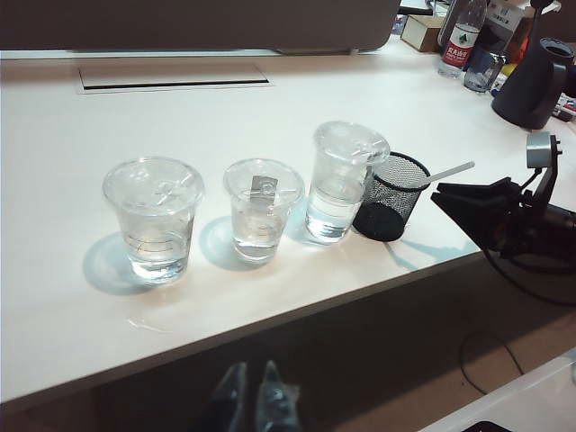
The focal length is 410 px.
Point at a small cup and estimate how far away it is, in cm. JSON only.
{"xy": [262, 211], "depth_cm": 45.7}
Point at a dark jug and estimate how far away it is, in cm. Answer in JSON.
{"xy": [533, 81], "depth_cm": 92.1}
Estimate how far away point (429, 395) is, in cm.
122.4
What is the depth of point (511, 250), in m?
0.47
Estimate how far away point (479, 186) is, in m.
0.51
